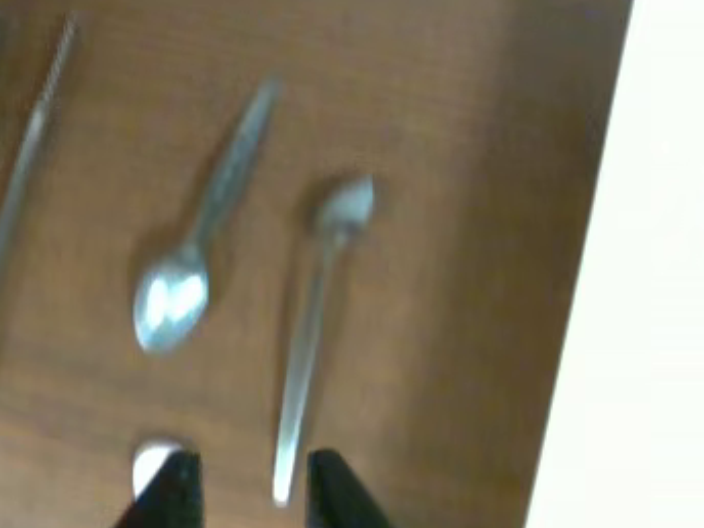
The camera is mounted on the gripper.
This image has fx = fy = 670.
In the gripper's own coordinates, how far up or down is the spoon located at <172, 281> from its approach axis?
down: 2.5 inches
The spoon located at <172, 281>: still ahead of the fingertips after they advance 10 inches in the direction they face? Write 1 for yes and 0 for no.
0
